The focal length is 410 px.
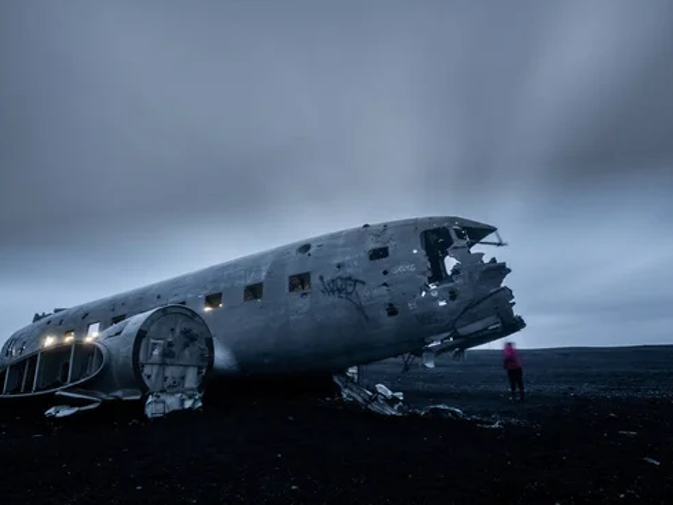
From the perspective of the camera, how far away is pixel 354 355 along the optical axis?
13.2m

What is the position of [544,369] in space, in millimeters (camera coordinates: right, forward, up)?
(19635, 39624, -11127)

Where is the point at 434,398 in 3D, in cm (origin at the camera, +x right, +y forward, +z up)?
(437, 1843, -656)

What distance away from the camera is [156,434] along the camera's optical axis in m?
10.1

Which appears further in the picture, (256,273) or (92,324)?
(92,324)

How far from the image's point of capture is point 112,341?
12.3 meters

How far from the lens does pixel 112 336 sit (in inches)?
497

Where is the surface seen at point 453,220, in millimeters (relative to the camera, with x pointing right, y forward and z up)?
(3832, 13673, 1026)

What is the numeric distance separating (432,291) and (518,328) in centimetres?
263

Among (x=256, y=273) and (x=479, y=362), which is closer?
(x=256, y=273)

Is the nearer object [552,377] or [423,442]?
[423,442]

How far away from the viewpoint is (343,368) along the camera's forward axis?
44.7ft

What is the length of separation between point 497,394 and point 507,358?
347cm

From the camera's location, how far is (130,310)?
59.7 ft

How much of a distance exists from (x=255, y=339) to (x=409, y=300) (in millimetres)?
5601

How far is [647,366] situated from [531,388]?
2536 centimetres

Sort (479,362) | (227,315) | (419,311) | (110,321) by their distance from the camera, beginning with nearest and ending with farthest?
(419,311) < (227,315) < (110,321) < (479,362)

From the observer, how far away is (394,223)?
561 inches

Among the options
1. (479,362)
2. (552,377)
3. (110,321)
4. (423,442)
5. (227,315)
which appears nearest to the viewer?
(423,442)

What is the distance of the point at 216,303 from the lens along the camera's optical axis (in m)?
15.7

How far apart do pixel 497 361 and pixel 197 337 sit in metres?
53.4

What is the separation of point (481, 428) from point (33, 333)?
77.2ft

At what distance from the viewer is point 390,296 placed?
42.0ft
